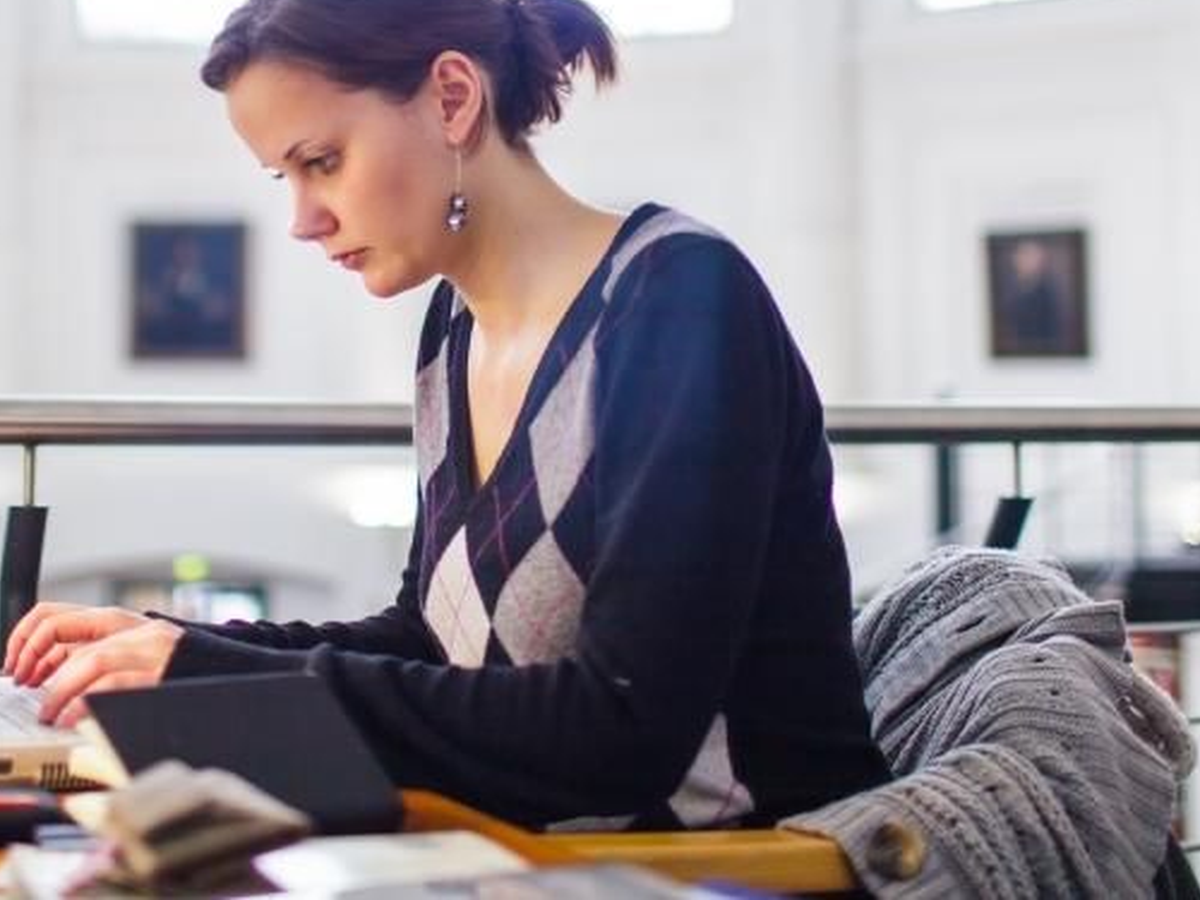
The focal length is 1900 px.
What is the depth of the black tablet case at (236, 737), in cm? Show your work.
Edges: (86, 698), (400, 797)
Real span ~ 18.0 cm
Span in the image = sqrt((400 - 86)**2 + (797 - 698)**2) = 329 px
Depth = focal length * real span / span in the image = 1900 * 18.0 / 329 = 104.0 cm
